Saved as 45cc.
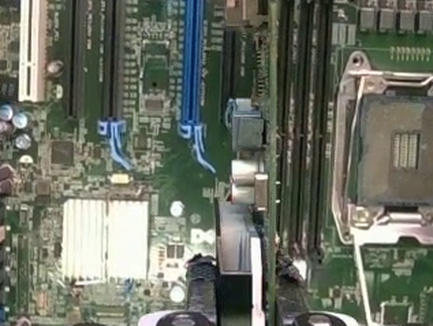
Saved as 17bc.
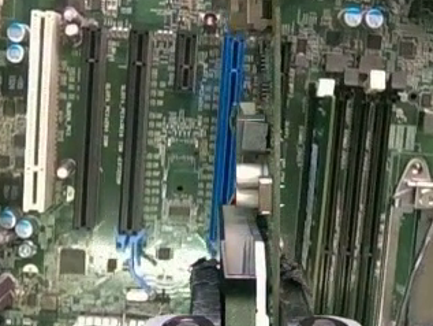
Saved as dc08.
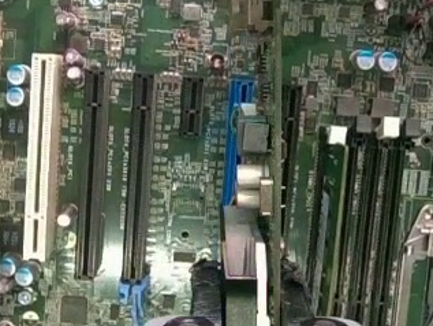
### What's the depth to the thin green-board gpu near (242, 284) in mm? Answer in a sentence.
I'd say 135mm.

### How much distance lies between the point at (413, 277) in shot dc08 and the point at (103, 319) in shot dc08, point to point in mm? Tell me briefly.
Estimated: 139mm.

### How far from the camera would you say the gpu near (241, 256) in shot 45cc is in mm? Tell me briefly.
Depth: 143mm.

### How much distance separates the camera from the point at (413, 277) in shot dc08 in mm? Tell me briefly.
244mm or so.

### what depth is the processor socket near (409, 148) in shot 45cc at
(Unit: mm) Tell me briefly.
Estimated at 289mm.

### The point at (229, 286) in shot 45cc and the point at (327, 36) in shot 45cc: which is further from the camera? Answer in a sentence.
My answer is the point at (327, 36) in shot 45cc.

